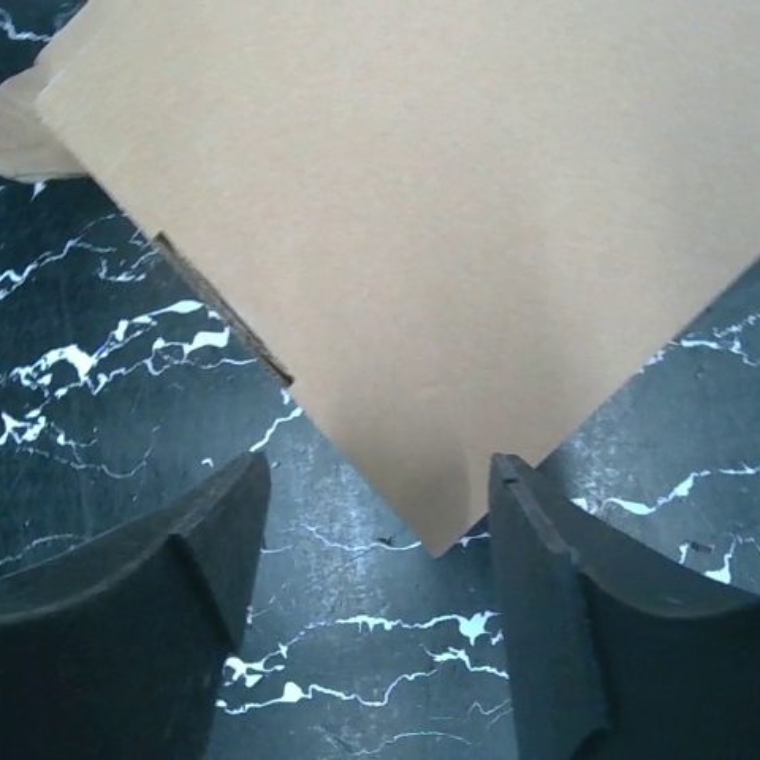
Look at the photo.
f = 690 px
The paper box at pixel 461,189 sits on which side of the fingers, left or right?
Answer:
right
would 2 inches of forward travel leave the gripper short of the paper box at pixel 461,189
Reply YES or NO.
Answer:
YES
